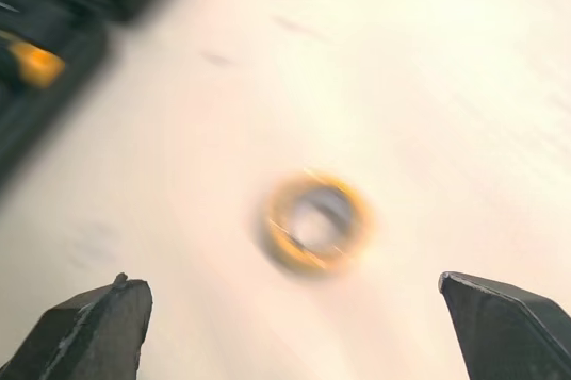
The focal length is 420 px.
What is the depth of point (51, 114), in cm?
22.5
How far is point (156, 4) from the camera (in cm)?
27.0
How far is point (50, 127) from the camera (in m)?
0.228
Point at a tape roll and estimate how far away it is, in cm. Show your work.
Location: (320, 194)
Edges: (265, 221), (368, 221)
Size in the image = 368 - 265 = 103 px
Actual size ≈ 5.1 cm
Distance = focal length × actual size / size in the image = 420 × 5.1 / 103 = 20.8 cm
